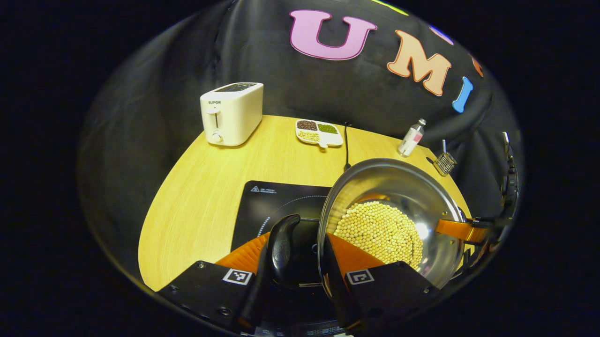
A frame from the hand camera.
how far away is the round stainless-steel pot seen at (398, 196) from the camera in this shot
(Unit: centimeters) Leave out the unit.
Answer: 21.6
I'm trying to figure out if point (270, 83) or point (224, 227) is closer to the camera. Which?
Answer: point (224, 227)
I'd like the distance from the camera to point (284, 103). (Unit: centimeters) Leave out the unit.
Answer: 55.0
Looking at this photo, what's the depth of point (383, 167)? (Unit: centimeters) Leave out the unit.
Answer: 19.0
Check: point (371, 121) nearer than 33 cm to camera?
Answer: No
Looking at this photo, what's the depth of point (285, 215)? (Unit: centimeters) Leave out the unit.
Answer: 21.2
